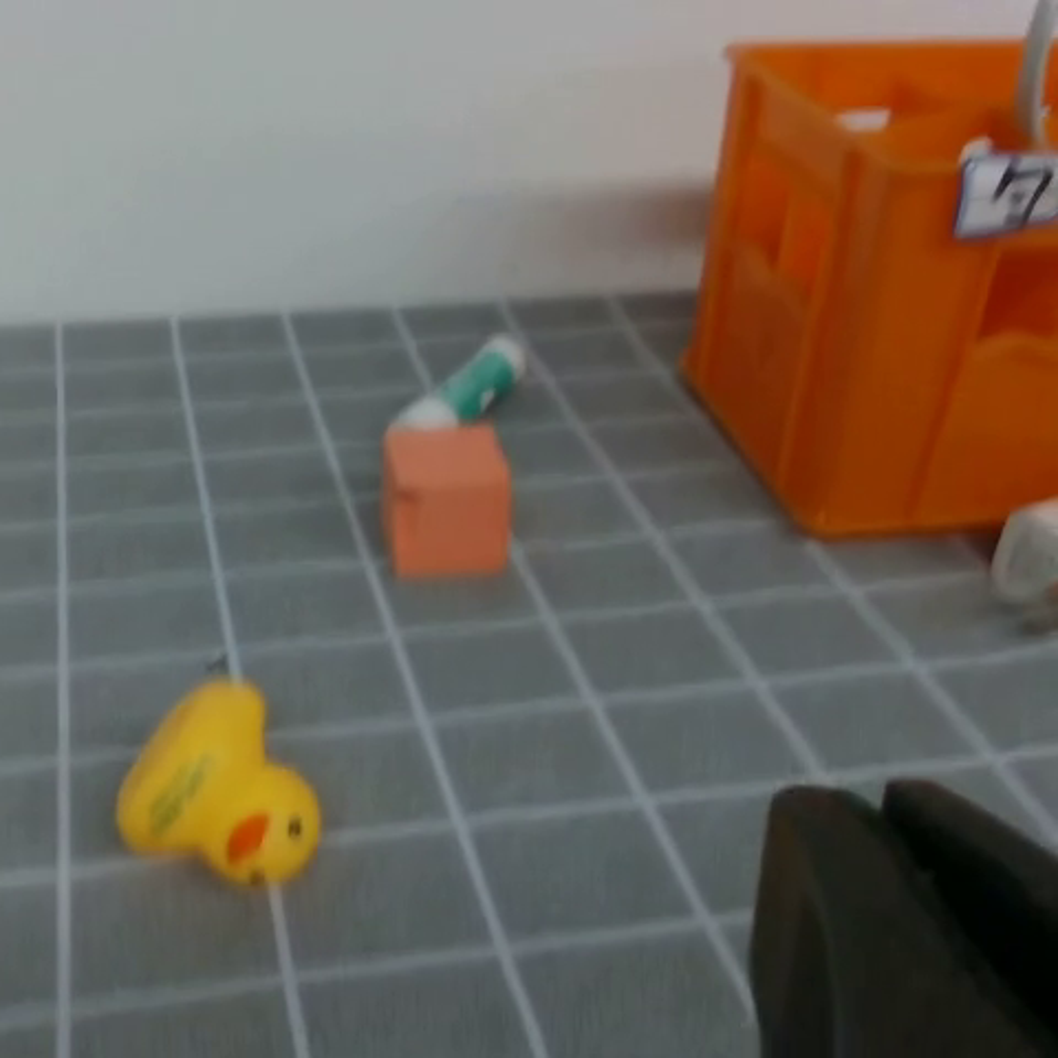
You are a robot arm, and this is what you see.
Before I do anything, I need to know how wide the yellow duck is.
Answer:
0.05 meters
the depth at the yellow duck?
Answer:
0.31 meters
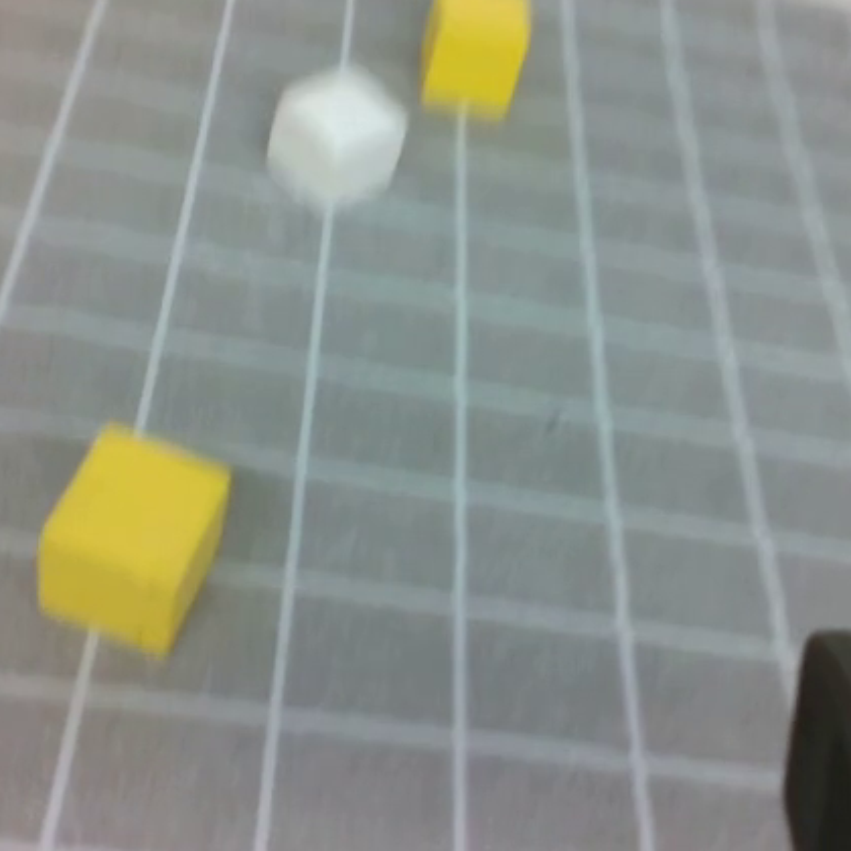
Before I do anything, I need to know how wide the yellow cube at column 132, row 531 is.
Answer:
0.04 meters
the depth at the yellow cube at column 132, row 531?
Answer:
0.29 meters
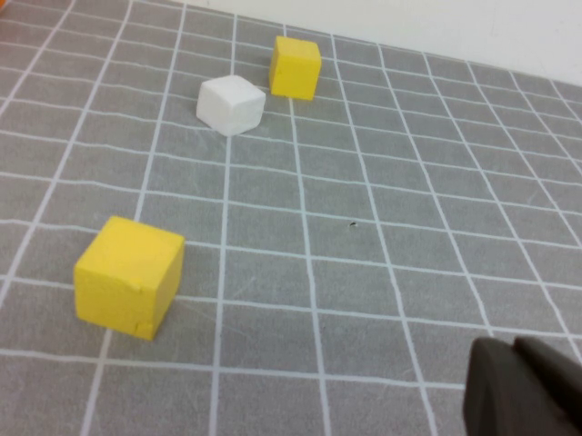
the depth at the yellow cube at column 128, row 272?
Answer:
0.23 meters
